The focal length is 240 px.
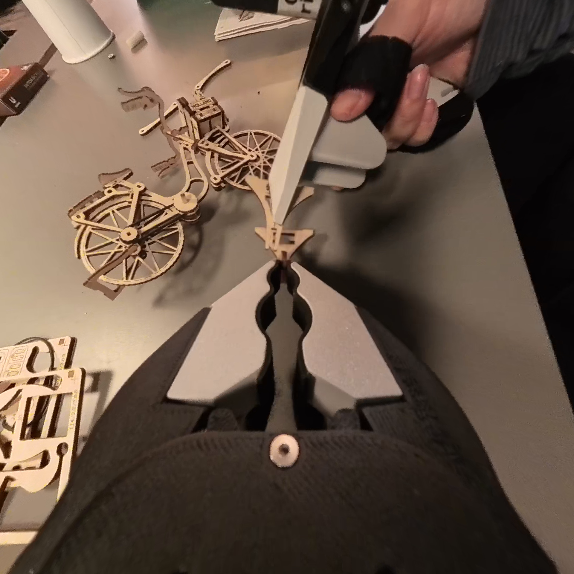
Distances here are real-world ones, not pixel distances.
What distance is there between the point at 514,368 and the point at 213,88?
1.205 ft

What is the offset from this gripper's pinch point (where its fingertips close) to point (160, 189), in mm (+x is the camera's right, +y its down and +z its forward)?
(-120, -76, 75)

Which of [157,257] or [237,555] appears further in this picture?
[157,257]

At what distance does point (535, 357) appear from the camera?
0.123 metres

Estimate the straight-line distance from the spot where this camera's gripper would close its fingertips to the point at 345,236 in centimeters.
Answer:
5.0

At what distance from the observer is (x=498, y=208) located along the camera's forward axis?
15.7 cm

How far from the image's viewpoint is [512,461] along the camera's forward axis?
0.361ft

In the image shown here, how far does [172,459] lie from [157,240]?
15.4 centimetres

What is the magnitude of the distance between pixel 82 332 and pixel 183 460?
19.0 centimetres

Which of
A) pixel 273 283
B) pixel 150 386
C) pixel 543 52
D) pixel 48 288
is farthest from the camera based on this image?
pixel 48 288

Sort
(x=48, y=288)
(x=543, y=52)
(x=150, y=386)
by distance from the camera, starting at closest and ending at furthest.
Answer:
1. (x=150, y=386)
2. (x=543, y=52)
3. (x=48, y=288)

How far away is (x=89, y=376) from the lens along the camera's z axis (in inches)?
6.61

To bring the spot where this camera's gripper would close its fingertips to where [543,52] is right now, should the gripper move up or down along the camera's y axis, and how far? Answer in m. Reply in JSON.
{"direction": "up", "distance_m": 0.128}

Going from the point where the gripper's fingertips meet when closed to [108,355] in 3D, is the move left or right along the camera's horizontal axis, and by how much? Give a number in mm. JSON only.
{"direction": "left", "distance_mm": 127}

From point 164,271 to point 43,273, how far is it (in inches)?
5.69

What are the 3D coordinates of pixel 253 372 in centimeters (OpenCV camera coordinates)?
(-1.0, 2.5, 7.0)

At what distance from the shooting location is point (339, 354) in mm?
76

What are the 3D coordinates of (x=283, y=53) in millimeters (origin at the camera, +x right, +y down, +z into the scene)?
(-4, -266, 274)

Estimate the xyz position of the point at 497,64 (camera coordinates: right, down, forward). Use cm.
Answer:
(12.5, -13.2, 14.2)

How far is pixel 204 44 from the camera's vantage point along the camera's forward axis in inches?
12.51

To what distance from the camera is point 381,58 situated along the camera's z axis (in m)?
0.114

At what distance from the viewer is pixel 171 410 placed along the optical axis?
0.061 metres

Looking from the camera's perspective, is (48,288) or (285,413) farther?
(48,288)

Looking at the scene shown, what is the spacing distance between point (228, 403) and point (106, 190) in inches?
7.44

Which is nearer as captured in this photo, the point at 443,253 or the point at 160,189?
the point at 443,253

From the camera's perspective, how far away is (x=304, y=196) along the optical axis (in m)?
0.144

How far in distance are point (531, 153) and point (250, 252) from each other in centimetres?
29.8
